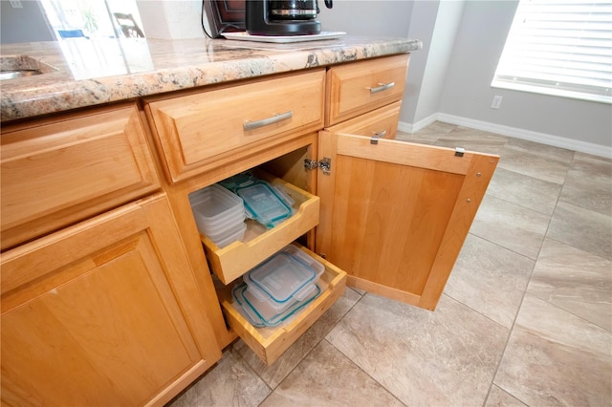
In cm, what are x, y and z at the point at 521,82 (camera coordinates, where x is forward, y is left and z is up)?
(232, -184, 103)

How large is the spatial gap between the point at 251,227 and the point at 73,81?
23.2 inches

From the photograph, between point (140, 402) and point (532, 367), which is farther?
point (532, 367)

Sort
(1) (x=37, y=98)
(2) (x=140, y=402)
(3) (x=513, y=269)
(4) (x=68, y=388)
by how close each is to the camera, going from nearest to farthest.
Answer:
(1) (x=37, y=98) < (4) (x=68, y=388) < (2) (x=140, y=402) < (3) (x=513, y=269)

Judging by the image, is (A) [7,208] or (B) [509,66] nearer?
(A) [7,208]

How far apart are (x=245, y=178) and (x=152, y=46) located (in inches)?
19.0

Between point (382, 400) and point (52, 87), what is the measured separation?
40.7 inches

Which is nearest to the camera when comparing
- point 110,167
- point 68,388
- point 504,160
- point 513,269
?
point 110,167

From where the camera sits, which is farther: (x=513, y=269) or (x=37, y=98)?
(x=513, y=269)

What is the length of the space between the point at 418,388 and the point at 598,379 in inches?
22.7

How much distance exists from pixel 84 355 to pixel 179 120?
486mm

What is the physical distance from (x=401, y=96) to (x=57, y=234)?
3.60 ft

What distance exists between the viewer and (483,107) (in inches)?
98.6

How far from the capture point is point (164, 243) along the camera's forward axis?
551 millimetres

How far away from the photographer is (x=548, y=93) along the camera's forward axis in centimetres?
219

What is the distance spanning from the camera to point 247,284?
920mm

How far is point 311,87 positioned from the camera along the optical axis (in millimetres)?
685

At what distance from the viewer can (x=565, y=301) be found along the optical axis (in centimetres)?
110

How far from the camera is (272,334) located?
77cm

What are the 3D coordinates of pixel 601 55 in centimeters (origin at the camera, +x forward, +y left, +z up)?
(200, -218, 109)

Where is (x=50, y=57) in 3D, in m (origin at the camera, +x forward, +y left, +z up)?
(0.65, 0.61, 0.35)

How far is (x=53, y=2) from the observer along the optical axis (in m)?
2.22

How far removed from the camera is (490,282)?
1183mm
